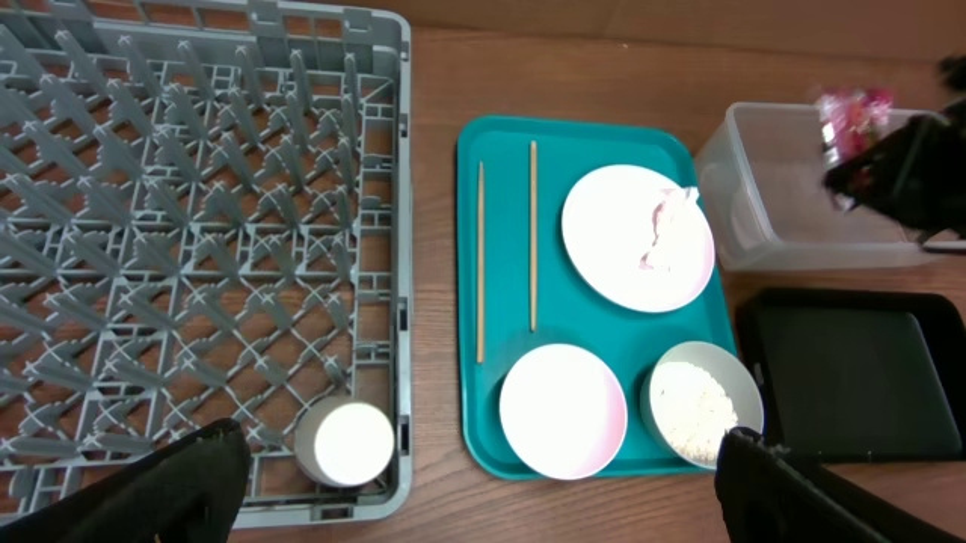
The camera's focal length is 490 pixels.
Operator: If I flick the grey dish rack at pixel column 136, row 300 sideways toward whichever left-or-right border of the image is farthest, does it go right or left?
Robot: Right.
Operator: Which of the image's two halves, right or left, should you print if you want the part of the grey dish rack at pixel column 136, row 300 in the print?
Robot: Left.
